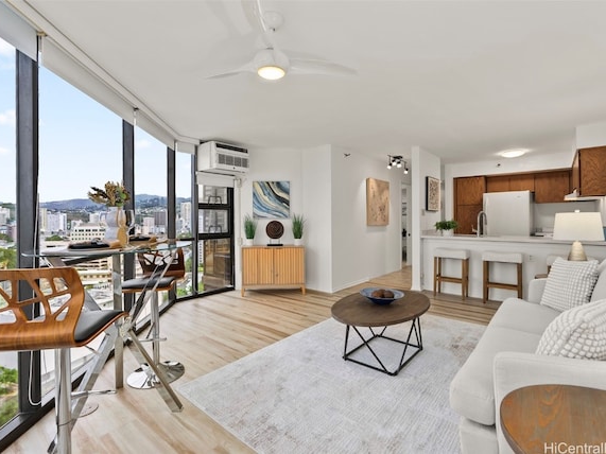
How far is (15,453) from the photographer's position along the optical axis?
5.29 feet

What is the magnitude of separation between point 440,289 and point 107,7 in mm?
5268

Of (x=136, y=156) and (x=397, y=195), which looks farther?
(x=397, y=195)

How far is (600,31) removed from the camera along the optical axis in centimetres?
208

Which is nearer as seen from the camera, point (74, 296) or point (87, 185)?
point (74, 296)

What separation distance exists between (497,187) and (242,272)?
5418mm

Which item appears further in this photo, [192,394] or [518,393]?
[192,394]

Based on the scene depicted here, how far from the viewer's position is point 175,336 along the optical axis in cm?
322

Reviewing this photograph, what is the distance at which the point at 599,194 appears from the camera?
3.78 metres

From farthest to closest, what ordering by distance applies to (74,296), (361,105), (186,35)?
(361,105) > (186,35) > (74,296)

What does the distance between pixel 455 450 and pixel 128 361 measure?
2523mm

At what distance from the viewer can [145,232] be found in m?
3.61

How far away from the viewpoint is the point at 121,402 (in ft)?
6.78

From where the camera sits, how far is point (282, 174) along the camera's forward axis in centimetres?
528

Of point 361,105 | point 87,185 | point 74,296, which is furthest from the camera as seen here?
point 361,105

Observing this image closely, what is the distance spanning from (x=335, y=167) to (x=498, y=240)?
258 cm

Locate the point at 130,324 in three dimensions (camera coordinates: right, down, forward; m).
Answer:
(-1.13, 0.64, 2.01)

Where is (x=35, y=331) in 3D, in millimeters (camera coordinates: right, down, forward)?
(-1089, 425, 1237)

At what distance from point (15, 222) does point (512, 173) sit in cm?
728

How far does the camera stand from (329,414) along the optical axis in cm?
195

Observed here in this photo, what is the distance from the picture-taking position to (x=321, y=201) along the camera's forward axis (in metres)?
5.14

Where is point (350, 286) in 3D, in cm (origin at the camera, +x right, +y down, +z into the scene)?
(82, 104, 548)

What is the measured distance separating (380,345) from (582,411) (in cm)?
213
